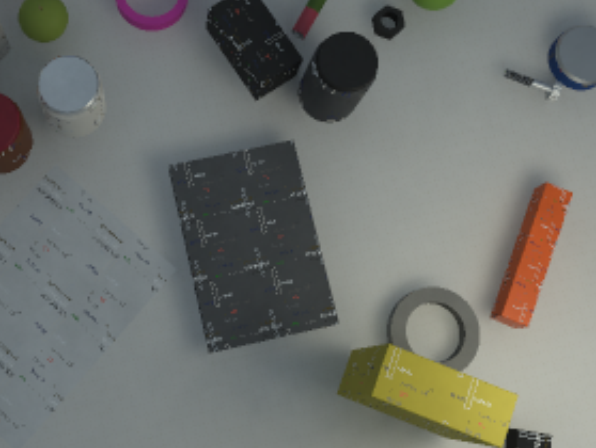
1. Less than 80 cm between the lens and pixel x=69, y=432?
No
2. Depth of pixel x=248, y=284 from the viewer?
126 cm
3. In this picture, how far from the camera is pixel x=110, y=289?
126 cm
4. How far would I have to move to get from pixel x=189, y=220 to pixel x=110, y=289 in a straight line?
13 cm
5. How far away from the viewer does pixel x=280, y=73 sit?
126 cm
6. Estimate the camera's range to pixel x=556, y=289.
134 cm
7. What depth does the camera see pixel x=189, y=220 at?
126 cm
